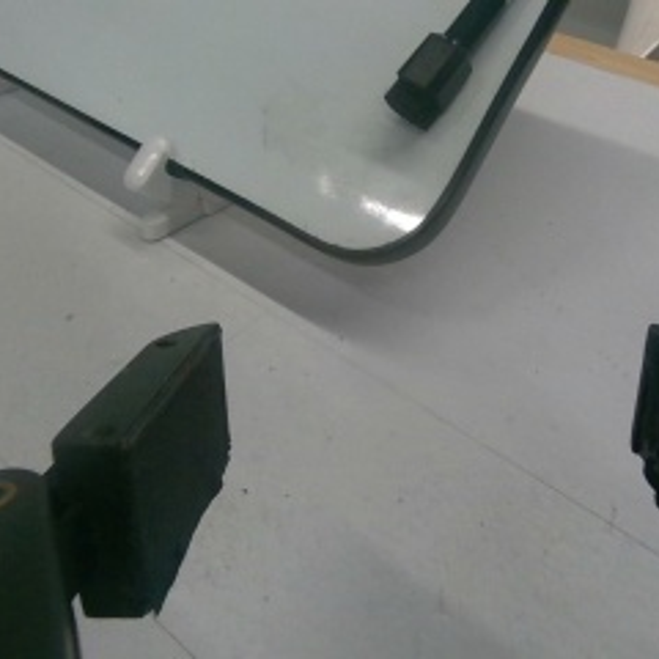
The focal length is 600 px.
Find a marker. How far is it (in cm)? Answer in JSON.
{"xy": [437, 67], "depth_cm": 17.9}
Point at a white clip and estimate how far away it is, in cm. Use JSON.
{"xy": [190, 201], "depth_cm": 24.5}
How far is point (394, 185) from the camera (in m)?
0.191
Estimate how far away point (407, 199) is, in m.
0.189
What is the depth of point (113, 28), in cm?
25.0
